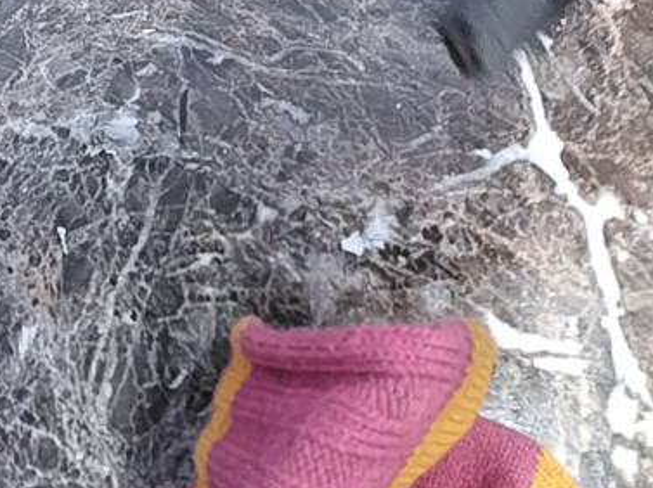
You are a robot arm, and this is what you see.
Query: How far back from the lens is the surface at (359, 111) in centimetres?
Result: 18.1
Query: How far does the surface at (447, 407) lie from the point of view of this shot in centimetres?
Result: 9.5
Query: Camera distance of the surface at (529, 109) in centimetres?
Result: 19.3
Query: From where this photo was taken, how far away is the surface at (158, 426) in centimetres?
Result: 12.9
Query: Depth to the surface at (629, 374), please. [centimetres]
Result: 15.2
Query: Say the depth of the surface at (113, 295). [centimetres]
Result: 14.2
Query: Does the surface at (12, 462) sit beyond the 18 centimetres mark from the camera? True or false?
Result: False.
Query: So how far is the surface at (158, 426) from the surface at (359, 111) in centimetres?
Result: 10.9
